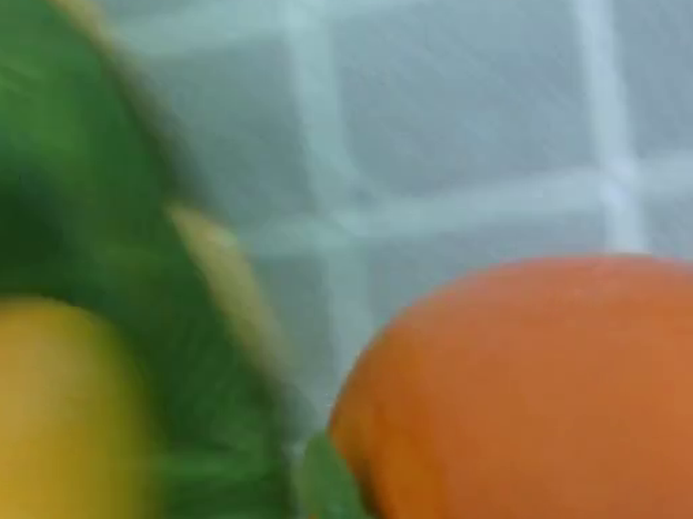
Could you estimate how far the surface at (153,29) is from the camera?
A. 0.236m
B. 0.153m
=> A
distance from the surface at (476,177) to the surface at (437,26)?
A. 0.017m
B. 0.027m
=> B
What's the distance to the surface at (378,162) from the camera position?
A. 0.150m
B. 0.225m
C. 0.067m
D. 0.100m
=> B
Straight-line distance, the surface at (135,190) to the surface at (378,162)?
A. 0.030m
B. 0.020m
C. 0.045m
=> C
